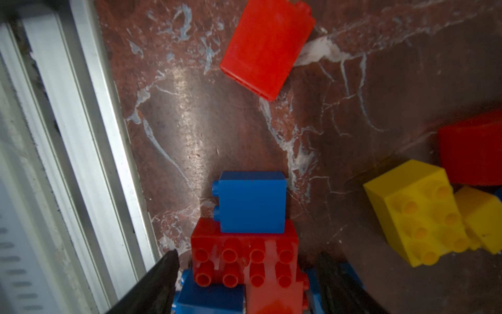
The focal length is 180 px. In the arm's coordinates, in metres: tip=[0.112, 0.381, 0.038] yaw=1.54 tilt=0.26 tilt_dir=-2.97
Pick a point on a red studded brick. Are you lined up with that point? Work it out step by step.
Red studded brick: at (244, 252)
Going straight down, the gripper lands at: (243, 245)
Error right in the picture ~ 0.001 m
Error up in the picture ~ -0.004 m
Picture right, in the arm's axes = (cos(yaw), sin(yaw)) = (cos(1.54), sin(1.54)) = (0.031, 1.000)
Picture up, in the arm's axes = (-sin(yaw), cos(yaw)) = (-1.000, 0.031)
Move = error right * picture right + error up * picture up = 0.001 * (0.031, 1.000) + (-0.004) * (-1.000, 0.031) = (0.004, 0.001) m
Target = tip + move = (0.112, 0.381) + (0.004, 0.001) = (0.116, 0.382) m
Distance to move = sqrt(0.004**2 + 0.001**2) = 0.004 m
Lined up (within 0.02 m)? 0.004 < 0.02, so yes
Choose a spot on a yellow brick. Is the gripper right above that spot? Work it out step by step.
Yellow brick: at (418, 214)
Going straight down, the gripper lands at: (243, 245)
Error right in the picture ~ 0.095 m
Error up in the picture ~ 0.021 m
Picture right, in the arm's axes = (cos(yaw), sin(yaw)) = (cos(1.54), sin(1.54)) = (0.031, 1.000)
Picture up, in the arm's axes = (-sin(yaw), cos(yaw)) = (-1.000, 0.031)
Move = error right * picture right + error up * picture up = 0.095 * (0.031, 1.000) + 0.021 * (-1.000, 0.031) = (-0.018, 0.096) m
Target = tip + move = (0.112, 0.381) + (-0.018, 0.096) = (0.094, 0.477) m
Distance to move = sqrt((-0.018)**2 + 0.096**2) = 0.098 m
Lined up (within 0.02 m)? 0.098 >= 0.02, so no
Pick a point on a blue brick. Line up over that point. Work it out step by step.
Blue brick: at (251, 202)
Going straight down, the gripper lands at: (243, 245)
Error right in the picture ~ 0.004 m
Error up in the picture ~ 0.024 m
Picture right, in the arm's axes = (cos(yaw), sin(yaw)) = (cos(1.54), sin(1.54)) = (0.031, 1.000)
Picture up, in the arm's axes = (-sin(yaw), cos(yaw)) = (-1.000, 0.031)
Move = error right * picture right + error up * picture up = 0.004 * (0.031, 1.000) + 0.024 * (-1.000, 0.031) = (-0.024, 0.005) m
Target = tip + move = (0.112, 0.381) + (-0.024, 0.005) = (0.088, 0.386) m
Distance to move = sqrt((-0.024)**2 + 0.005**2) = 0.025 m
Lined up before the move (within 0.02 m)? 0.025 >= 0.02, so no
